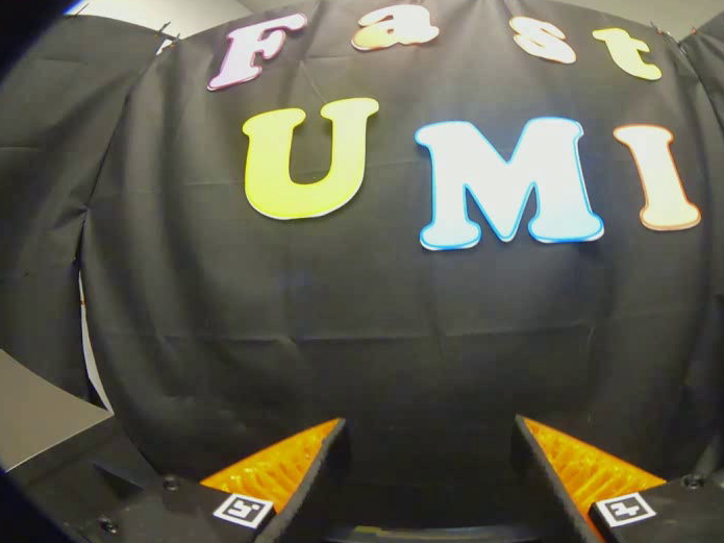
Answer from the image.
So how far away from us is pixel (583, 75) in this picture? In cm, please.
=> The estimated depth of pixel (583, 75) from the camera is 57.1 cm.
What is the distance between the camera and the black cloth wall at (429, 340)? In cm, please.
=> The black cloth wall at (429, 340) lies at roughly 61.7 cm from the camera.
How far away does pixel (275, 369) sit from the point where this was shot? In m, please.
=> The camera is separated from pixel (275, 369) by 0.689 m.
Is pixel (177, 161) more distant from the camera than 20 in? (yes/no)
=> Yes.
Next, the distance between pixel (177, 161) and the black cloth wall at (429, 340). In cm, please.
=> In the real scene, pixel (177, 161) and the black cloth wall at (429, 340) are separated by 78.1 cm, point to point.
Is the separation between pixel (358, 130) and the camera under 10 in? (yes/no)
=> No.
